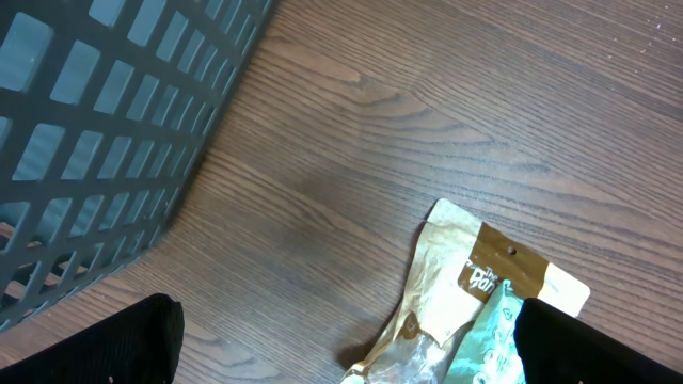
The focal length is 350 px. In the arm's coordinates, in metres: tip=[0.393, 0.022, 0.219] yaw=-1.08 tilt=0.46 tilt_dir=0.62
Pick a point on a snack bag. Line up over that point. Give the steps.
Snack bag: pixel (467, 257)
Where the gripper would land: (358, 230)
Gap right in the image ≈ 0.092 m
Gap up in the image ≈ -0.019 m
Image right, in the arm's axes = (cos(yaw), sin(yaw)) = (cos(-1.08), sin(-1.08)) = (0.471, -0.882)
Image up, in the arm's axes = (-sin(yaw), cos(yaw)) = (0.882, 0.471)
Move = gap right · image right + gap up · image up = 0.092 · (0.471, -0.882) + (-0.019) · (0.882, 0.471) = (0.027, -0.090) m
Goal = tip + move = (0.393, 0.022) + (0.027, -0.090) = (0.420, -0.068) m
Length of the move = √(0.027² + (-0.090)²) = 0.094 m
Lined up before the move (within 0.02 m)? 0.094 ≥ 0.02, so no
